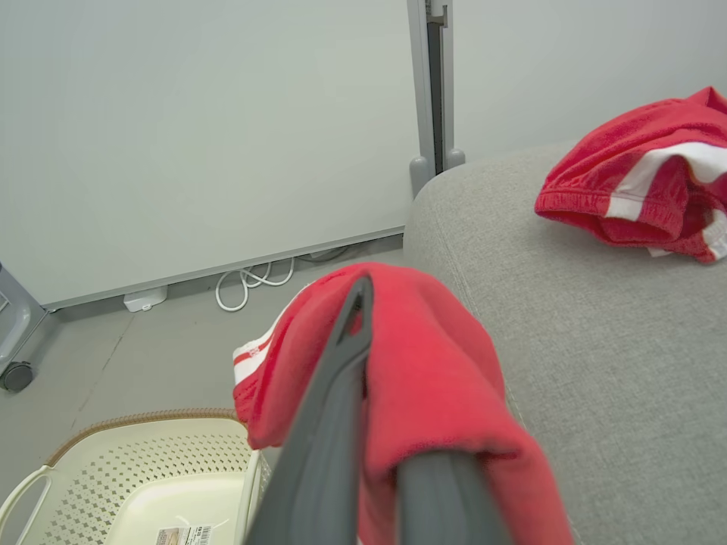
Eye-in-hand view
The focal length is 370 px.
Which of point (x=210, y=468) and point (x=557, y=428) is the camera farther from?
point (x=210, y=468)

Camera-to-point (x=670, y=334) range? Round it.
0.22 m

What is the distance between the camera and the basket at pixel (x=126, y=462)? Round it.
0.54 m

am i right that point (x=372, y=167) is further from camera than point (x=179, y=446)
yes

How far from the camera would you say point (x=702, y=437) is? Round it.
0.18 m

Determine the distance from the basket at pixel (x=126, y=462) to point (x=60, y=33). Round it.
0.67 m

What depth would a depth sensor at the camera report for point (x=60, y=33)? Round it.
0.57 m

